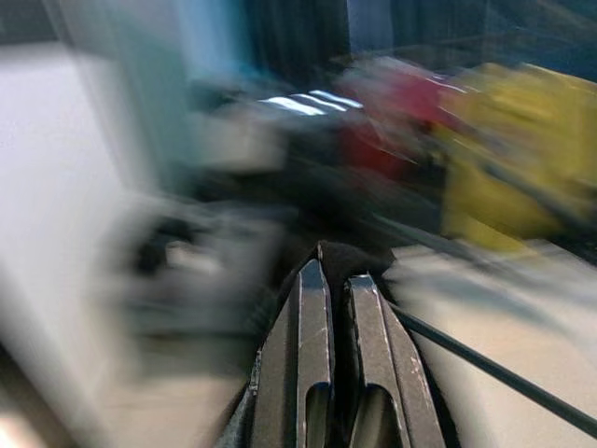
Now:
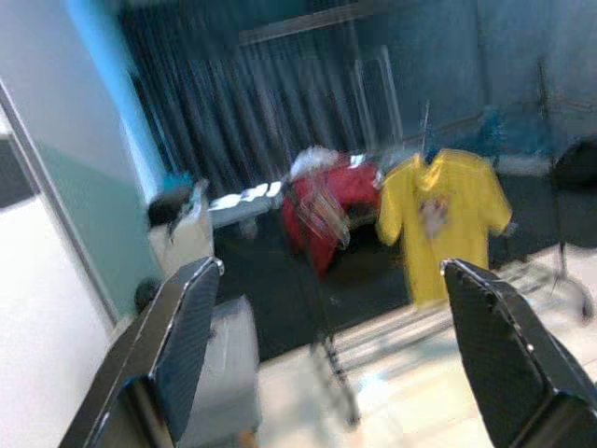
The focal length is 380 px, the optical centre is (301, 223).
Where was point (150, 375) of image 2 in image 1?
on the gripper
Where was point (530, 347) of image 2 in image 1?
on the gripper
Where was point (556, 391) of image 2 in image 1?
on the gripper
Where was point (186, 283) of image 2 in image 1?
on the gripper
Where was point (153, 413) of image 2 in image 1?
on the gripper
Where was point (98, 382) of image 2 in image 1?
on the gripper
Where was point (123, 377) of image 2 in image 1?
on the gripper
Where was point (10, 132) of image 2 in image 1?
out of view
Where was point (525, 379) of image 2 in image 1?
on the gripper
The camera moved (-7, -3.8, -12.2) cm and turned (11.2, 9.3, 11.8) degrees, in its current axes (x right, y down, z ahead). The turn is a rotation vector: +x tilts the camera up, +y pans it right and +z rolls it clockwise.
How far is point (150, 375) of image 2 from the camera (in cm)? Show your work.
Same point in image 1: it moves with the camera, so can't triangulate
Depth by eye ≈ 6.6 cm
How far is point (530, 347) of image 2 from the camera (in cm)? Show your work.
Same point in image 1: it moves with the camera, so can't triangulate
Depth by eye ≈ 7.3 cm
